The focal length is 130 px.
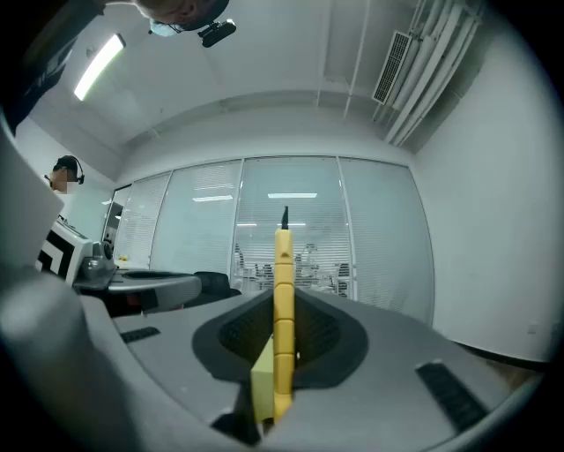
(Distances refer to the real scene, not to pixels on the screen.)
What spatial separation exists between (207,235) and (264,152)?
1.091 m

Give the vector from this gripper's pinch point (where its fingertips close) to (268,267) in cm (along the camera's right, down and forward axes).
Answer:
(-11.1, 32.8, 99.4)

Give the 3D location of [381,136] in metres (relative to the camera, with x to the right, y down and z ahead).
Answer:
(1.429, -1.255, 1.450)

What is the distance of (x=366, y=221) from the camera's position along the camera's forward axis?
115.8 cm

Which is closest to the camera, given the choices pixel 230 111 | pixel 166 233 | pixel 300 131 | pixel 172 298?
pixel 172 298

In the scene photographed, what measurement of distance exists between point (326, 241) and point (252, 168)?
1.076m

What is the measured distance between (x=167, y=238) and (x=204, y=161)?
3.326 ft

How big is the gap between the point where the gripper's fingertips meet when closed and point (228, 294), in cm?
108.2

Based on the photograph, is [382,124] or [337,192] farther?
[382,124]

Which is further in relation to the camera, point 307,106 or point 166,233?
point 307,106

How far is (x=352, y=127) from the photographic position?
1.493 meters

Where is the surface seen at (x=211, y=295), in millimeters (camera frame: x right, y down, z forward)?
(-558, 572, 910)

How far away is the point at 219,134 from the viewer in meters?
1.552

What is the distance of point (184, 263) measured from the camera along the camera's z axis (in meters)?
1.120

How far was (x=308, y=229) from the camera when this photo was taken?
1.169m

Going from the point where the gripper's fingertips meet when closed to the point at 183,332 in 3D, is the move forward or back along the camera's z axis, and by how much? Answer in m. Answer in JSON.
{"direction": "back", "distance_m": 0.065}

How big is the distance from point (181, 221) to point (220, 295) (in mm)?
903

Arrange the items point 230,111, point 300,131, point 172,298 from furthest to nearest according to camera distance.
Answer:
point 230,111 > point 300,131 > point 172,298

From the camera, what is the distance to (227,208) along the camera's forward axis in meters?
1.248

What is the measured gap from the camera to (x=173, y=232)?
1.214 meters

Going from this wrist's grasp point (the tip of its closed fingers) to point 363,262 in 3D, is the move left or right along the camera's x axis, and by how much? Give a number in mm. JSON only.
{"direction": "right", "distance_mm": 736}

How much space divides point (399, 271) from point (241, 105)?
2981 mm

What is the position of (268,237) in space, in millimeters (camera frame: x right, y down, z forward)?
(-122, 129, 1167)

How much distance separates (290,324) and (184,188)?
1.806 metres

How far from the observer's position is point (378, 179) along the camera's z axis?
1.275m

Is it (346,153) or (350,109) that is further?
(350,109)

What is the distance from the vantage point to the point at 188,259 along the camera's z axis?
1.128 meters
